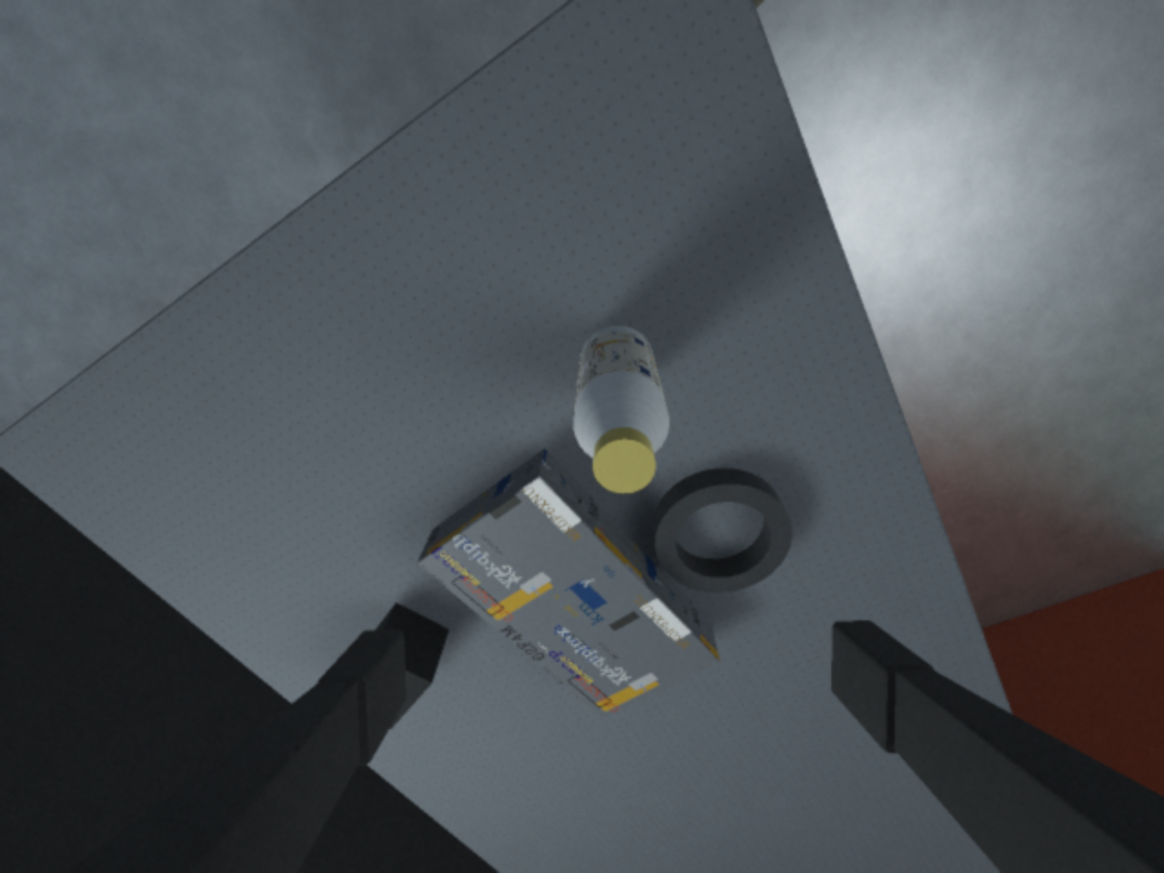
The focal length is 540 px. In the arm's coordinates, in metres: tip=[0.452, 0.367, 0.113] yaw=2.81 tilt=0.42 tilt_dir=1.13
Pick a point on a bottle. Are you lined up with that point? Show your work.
Bottle: pixel (621, 408)
Where the gripper would land: (610, 401)
Gap right in the picture ≈ 0.005 m
Gap up in the picture ≈ -0.002 m
Picture right, in the arm's axes = (cos(yaw), sin(yaw)) = (cos(2.81), sin(2.81)) = (-0.946, 0.326)
Picture up, in the arm's axes = (-sin(yaw), cos(yaw)) = (-0.326, -0.946)
Move = gap right · picture right + gap up · picture up = 0.005 · (-0.946, 0.326) + (-0.002) · (-0.326, -0.946) = (-0.004, 0.004) m
Goal = tip + move = (0.452, 0.367) + (-0.004, 0.004) = (0.448, 0.371) m
Length of the move = √((-0.004)² + 0.004²) = 0.006 m
Lined up (within 0.02 m)? 0.006 < 0.02, so yes
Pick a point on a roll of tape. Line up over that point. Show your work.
Roll of tape: pixel (730, 566)
Where the gripper would land: (610, 401)
Gap right in the picture ≈ 0.106 m
Gap up in the picture ≈ -0.199 m
Picture right, in the arm's axes = (cos(yaw), sin(yaw)) = (cos(2.81), sin(2.81)) = (-0.946, 0.326)
Picture up, in the arm's axes = (-sin(yaw), cos(yaw)) = (-0.326, -0.946)
Move = gap right · picture right + gap up · picture up = 0.106 · (-0.946, 0.326) + (-0.199) · (-0.326, -0.946) = (-0.035, 0.223) m
Goal = tip + move = (0.452, 0.367) + (-0.035, 0.223) = (0.417, 0.590) m
Length of the move = √((-0.035)² + 0.223²) = 0.226 m
Lined up already (within 0.02 m)? 0.226 ≥ 0.02, so no
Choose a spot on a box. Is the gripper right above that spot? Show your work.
Box: pixel (570, 588)
Where the gripper would land: (610, 401)
Gap right in the picture ≈ -0.029 m
Gap up in the picture ≈ -0.196 m
Picture right, in the arm's axes = (cos(yaw), sin(yaw)) = (cos(2.81), sin(2.81)) = (-0.946, 0.326)
Picture up, in the arm's axes = (-sin(yaw), cos(yaw)) = (-0.326, -0.946)
Move = gap right · picture right + gap up · picture up = -0.029 · (-0.946, 0.326) + (-0.196) · (-0.326, -0.946) = (0.091, 0.176) m
Goal = tip + move = (0.452, 0.367) + (0.091, 0.176) = (0.543, 0.543) m
Length of the move = √(0.091² + 0.176²) = 0.198 m
Lined up (within 0.02 m)? 0.198 ≥ 0.02, so no
